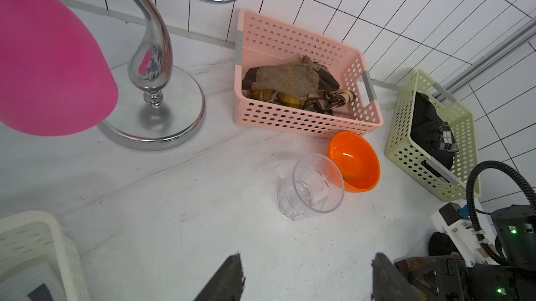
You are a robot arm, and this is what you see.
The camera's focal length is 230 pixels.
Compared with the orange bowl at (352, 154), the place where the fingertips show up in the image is lower.
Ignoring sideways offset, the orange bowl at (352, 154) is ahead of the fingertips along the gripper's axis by 0.33 m.
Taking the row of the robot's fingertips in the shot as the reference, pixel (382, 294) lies below it.
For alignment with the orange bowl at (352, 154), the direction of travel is right.
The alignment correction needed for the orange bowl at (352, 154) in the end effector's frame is 0.11 m right and 0.16 m down.
